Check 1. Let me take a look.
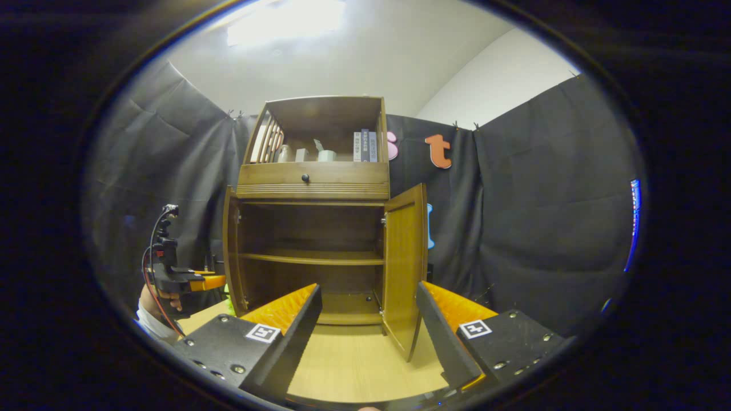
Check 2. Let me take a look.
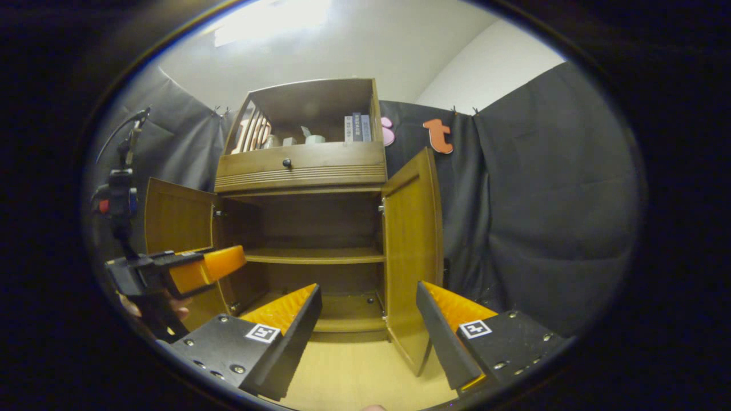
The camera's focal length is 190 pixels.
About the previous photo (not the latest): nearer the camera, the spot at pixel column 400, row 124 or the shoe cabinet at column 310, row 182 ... shoe cabinet at column 310, row 182
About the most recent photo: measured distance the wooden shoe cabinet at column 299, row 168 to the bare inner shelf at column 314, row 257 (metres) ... 0.297
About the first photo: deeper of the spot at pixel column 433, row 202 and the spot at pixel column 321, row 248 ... spot at pixel column 433, row 202
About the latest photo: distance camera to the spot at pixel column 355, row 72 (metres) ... 1.659
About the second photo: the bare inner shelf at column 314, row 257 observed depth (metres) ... 0.517
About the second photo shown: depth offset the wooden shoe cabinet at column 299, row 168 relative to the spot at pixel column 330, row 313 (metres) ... -0.116
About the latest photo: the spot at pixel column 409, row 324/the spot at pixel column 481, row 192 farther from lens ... spot at pixel column 481, row 192
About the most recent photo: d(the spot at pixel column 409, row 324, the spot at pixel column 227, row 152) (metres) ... 0.799
